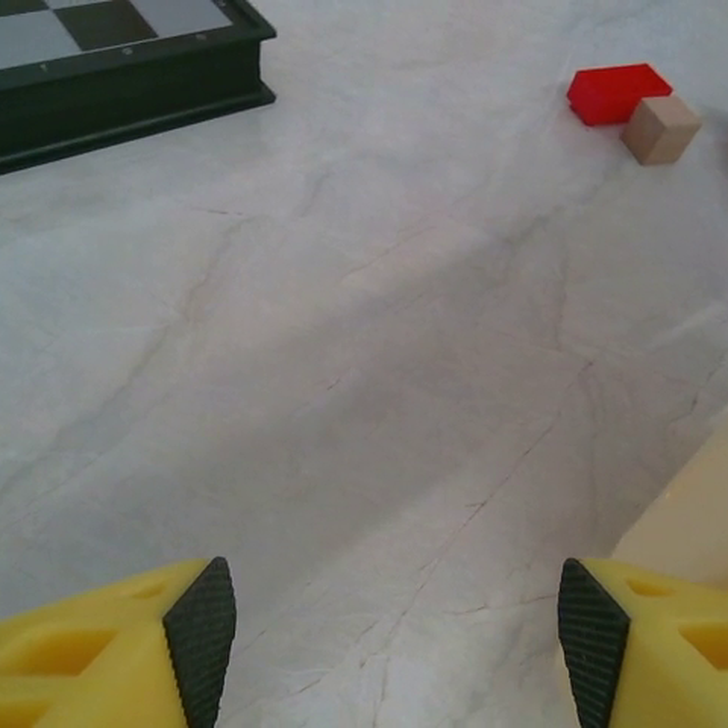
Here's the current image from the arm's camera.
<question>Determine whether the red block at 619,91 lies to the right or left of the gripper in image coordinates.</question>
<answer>right</answer>
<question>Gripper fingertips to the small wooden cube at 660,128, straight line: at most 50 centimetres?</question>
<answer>yes</answer>
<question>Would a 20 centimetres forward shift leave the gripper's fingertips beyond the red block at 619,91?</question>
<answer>no</answer>
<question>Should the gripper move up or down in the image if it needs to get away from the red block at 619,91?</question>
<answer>down</answer>
